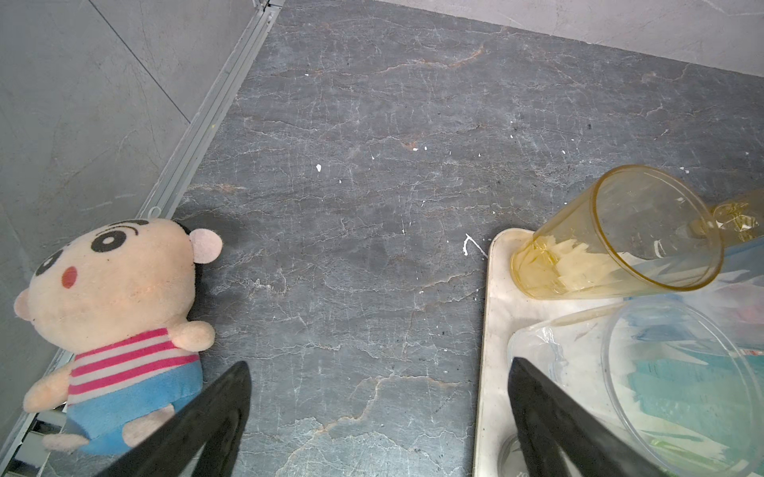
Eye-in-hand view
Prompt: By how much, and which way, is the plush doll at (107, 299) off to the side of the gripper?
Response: left 20 cm

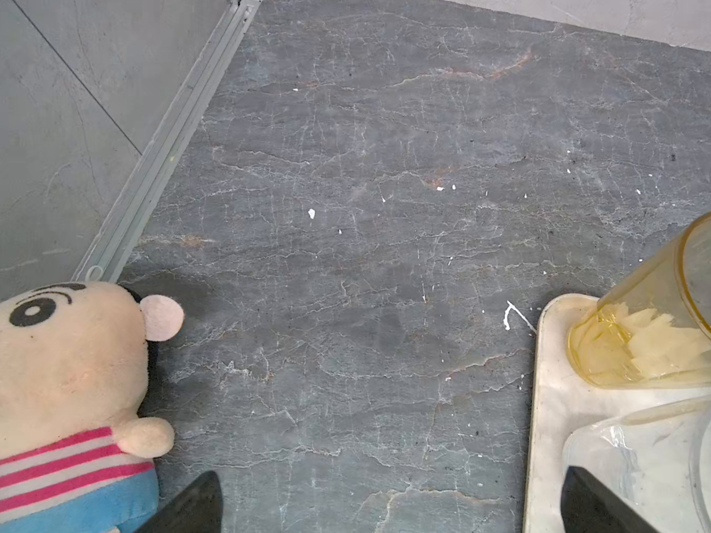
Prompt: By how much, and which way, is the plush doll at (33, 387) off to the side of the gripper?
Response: left 20 cm

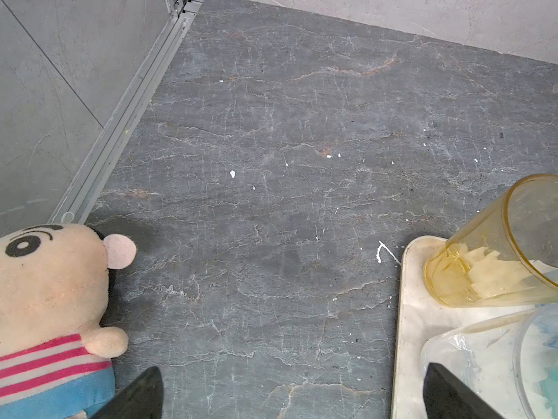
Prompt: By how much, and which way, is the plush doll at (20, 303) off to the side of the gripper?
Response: left 20 cm

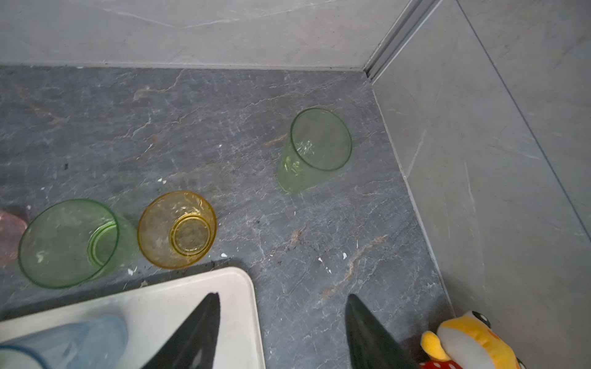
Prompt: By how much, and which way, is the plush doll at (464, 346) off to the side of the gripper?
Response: right 28 cm

